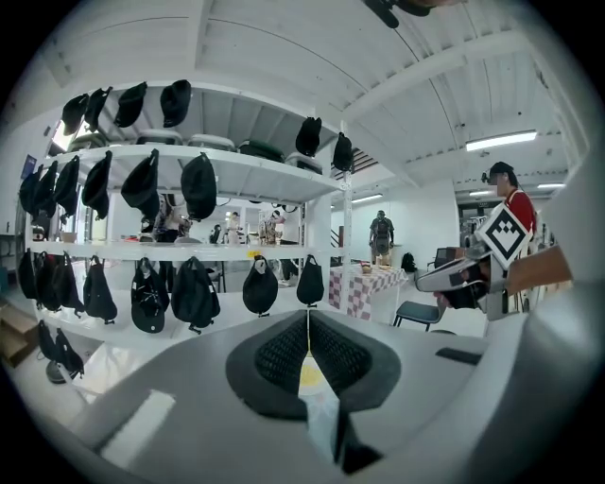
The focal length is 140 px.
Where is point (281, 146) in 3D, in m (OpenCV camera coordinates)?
(-0.196, -0.793, 1.077)

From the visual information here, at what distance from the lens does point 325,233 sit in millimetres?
1380

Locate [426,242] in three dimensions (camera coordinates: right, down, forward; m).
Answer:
(3.289, 0.056, 3.155)

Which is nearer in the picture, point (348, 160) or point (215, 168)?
point (215, 168)

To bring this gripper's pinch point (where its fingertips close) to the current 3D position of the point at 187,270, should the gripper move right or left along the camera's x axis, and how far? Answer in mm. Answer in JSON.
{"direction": "left", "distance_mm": 430}

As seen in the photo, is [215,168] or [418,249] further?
[418,249]

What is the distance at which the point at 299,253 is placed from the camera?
704 mm

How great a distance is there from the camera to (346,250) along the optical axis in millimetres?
889

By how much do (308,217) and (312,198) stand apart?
20.0 cm

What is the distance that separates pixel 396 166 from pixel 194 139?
3.305 m

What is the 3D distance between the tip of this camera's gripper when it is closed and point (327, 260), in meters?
1.297

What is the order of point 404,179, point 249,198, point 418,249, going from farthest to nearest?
point 418,249 → point 404,179 → point 249,198

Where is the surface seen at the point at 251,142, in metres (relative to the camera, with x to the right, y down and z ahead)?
(-0.310, -0.581, 0.720)

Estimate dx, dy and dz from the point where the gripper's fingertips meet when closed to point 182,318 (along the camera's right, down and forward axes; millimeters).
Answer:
(-435, 221, 266)

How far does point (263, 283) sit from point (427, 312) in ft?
4.930

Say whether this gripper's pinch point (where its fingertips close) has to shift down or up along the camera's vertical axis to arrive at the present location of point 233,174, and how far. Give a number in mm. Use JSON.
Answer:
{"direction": "up", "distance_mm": 414}

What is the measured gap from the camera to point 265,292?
0.538 m

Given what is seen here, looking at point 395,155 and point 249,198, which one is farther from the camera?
point 395,155

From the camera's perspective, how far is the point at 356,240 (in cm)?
486.5

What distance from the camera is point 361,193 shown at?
180.24 inches

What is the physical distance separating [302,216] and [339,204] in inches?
155.34

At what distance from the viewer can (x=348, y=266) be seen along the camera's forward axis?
89.9cm

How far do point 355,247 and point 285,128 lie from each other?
4.600 meters

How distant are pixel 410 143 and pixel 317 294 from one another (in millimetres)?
3045

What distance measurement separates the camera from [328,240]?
140.5 cm

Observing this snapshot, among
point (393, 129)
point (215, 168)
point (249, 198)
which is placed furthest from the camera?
point (393, 129)

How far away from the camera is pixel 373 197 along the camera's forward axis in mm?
4282
